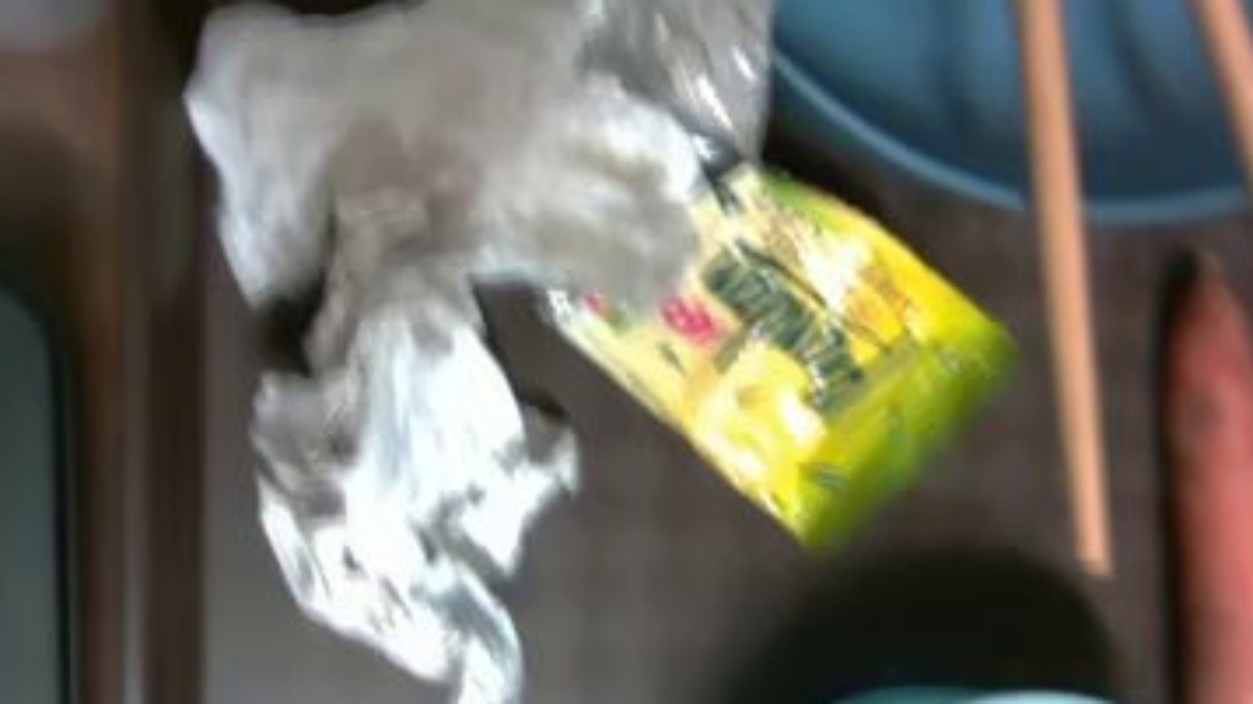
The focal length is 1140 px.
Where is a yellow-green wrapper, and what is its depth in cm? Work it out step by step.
Location: (792, 348)
Endpoints: (687, 440), (876, 225)
Apparent size = √((876 − 687)² + (440 − 225)²) = 286 px
Physical size ≈ 5.3 cm
Depth = focal length × physical size ÷ apparent size = 1140 × 5.3 ÷ 286 = 21.1 cm
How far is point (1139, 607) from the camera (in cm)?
27.0
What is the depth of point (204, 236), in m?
0.222
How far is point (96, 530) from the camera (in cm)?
22.3
